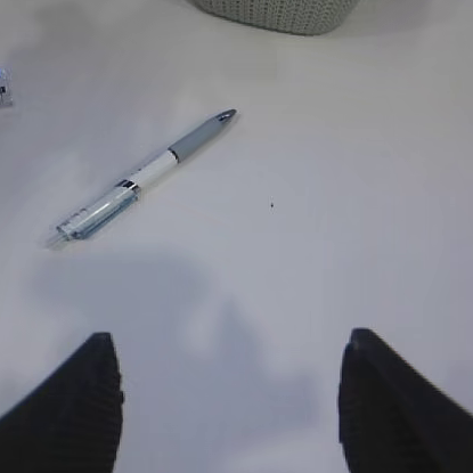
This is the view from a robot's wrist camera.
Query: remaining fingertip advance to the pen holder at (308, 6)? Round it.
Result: 0.30 m.
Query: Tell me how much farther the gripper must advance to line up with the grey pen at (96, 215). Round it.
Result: 0.20 m.
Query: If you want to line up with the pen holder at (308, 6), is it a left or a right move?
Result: Right.
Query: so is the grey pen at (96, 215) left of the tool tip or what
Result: Yes.
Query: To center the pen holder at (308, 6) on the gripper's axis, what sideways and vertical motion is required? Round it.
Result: Right: 0.06 m, then up: 0.05 m.
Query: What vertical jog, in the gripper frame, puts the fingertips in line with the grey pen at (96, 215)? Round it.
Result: Down: 0.06 m.
